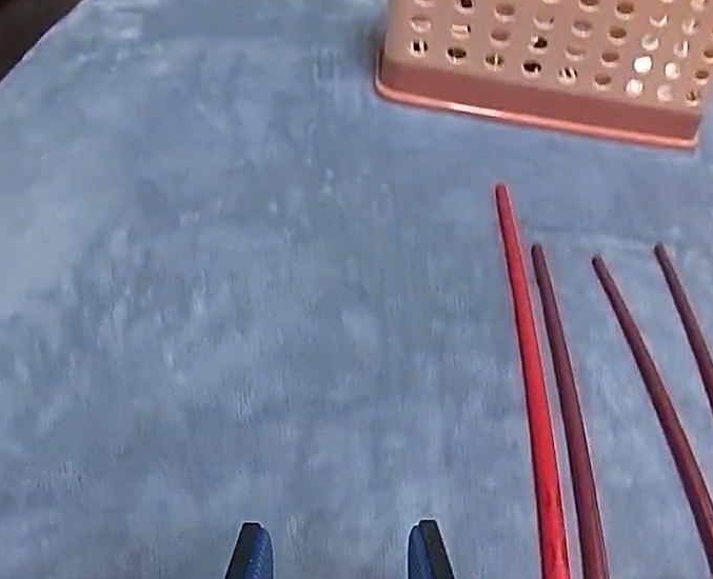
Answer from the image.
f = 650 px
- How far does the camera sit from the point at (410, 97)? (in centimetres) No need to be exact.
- About 33 centimetres.
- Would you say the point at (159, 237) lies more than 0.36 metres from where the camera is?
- No.
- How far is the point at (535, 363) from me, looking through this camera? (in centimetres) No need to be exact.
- About 22 centimetres.
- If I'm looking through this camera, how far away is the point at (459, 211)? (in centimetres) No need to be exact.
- About 27 centimetres.
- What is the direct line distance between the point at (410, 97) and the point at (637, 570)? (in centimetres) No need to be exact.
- About 25 centimetres.
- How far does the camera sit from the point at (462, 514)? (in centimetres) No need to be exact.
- About 18 centimetres.
